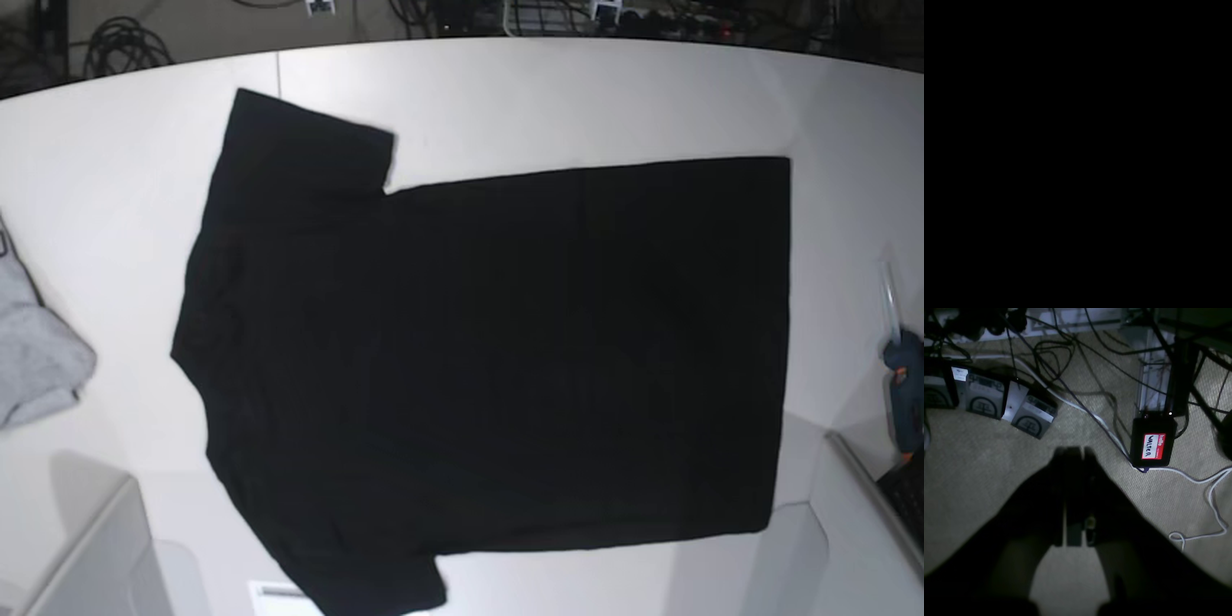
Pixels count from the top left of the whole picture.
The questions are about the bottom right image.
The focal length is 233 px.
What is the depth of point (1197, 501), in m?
0.837
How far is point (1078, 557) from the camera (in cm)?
98.2
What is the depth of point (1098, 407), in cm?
60.5
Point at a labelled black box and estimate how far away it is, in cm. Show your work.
Location: (1152, 442)
Edges: (1131, 439), (1173, 443)
Size in the image = √((1173 - 1131)² + (443 - 439)²) = 42 px
True size ≈ 10.1 cm
Distance = focal length × true size / size in the image = 233 × 10.1 / 42 = 56.0 cm
